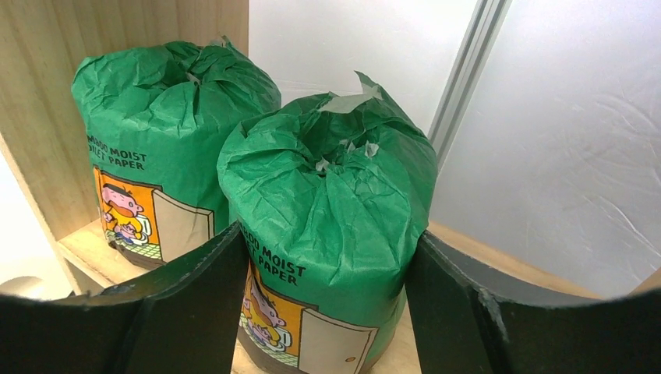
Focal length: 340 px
Looking down the gripper's axis, the fingertips are behind the shelf board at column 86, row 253 by 0.027 meters.
The lateral offset of the shelf board from the gripper fingertips is 0.163 meters left.
Straight-line range from the fingertips to the green-wrapped roll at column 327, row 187: 0.030 meters.
